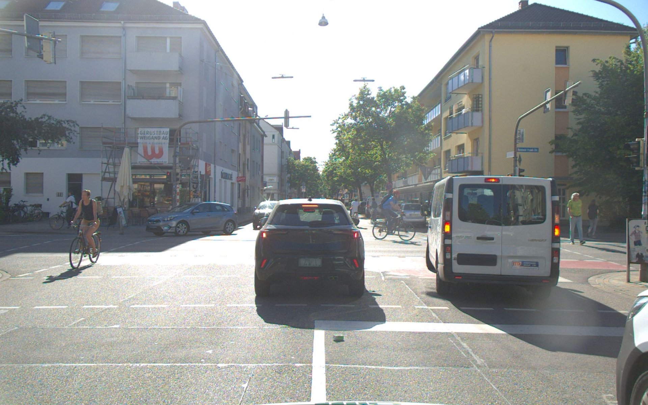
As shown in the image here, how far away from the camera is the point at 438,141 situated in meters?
49.2

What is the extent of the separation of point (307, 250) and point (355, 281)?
93cm

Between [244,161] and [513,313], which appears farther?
[244,161]

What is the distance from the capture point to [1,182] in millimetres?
35006

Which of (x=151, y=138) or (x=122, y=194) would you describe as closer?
(x=122, y=194)

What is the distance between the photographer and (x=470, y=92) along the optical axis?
39.0 metres

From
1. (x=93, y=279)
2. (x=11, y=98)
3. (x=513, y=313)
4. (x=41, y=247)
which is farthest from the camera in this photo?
(x=11, y=98)

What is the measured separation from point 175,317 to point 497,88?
32342 millimetres

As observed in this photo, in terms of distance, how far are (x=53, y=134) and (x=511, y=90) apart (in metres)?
27.8

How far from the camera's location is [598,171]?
99.6 feet

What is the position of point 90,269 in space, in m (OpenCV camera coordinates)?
(-5.45, 1.52, 12.43)

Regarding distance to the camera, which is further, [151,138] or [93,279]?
[151,138]

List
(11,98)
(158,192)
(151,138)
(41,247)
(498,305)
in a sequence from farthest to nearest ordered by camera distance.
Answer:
(158,192)
(11,98)
(151,138)
(41,247)
(498,305)

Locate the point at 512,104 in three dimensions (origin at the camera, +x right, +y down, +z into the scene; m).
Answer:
(11.94, -5.88, 35.57)

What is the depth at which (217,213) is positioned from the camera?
2454cm

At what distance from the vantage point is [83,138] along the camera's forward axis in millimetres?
35163

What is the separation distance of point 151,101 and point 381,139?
17.0 meters

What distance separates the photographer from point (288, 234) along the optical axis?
27.1 ft

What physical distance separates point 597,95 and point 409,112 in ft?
44.9

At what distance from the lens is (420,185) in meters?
54.7

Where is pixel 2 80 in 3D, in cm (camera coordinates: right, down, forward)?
(-2092, -724, 3492)

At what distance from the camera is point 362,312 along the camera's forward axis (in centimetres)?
803

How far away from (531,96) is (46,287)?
32459 millimetres
